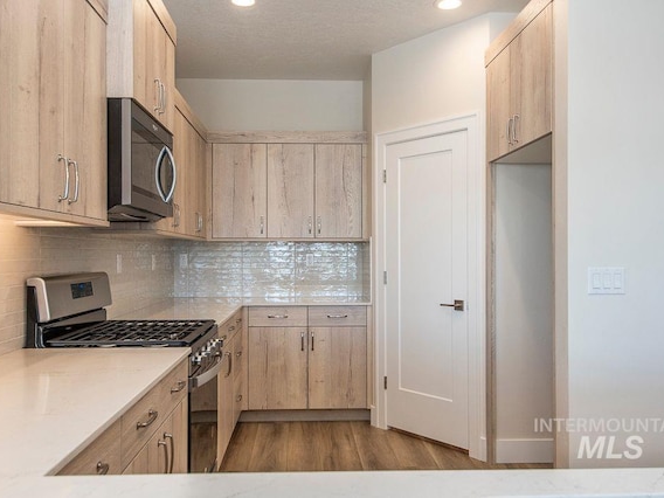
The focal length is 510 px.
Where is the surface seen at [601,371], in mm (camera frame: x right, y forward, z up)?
(1081, 2068, -490)

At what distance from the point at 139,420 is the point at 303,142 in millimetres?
3017

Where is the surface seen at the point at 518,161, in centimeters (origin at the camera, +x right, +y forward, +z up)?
(109, 301, 51)

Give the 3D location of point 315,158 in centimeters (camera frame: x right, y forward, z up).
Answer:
(-14, 412, 73)

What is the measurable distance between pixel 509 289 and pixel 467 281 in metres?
0.27

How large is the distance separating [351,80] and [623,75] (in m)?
2.64

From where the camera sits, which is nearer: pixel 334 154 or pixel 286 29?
pixel 286 29

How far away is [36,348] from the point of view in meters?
1.97

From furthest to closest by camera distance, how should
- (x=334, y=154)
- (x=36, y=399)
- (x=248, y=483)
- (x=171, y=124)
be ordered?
(x=334, y=154), (x=171, y=124), (x=36, y=399), (x=248, y=483)

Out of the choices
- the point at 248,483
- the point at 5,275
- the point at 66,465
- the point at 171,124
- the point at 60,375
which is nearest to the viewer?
the point at 248,483

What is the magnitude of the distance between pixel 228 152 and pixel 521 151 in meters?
2.33

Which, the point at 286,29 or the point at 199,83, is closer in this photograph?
the point at 286,29

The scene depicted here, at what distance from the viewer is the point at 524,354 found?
3.05 m

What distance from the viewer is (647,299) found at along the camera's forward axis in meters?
2.08

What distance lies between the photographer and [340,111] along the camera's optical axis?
4440 mm

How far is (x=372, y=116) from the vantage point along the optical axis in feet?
12.6

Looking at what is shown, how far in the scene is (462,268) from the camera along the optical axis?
10.7 ft

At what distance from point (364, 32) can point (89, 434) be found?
3.08 meters

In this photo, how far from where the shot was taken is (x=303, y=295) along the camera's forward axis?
4.39 meters

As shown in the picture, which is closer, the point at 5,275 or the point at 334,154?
the point at 5,275

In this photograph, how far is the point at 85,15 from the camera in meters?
1.79

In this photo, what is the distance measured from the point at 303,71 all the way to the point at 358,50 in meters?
0.62

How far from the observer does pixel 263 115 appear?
14.5 feet
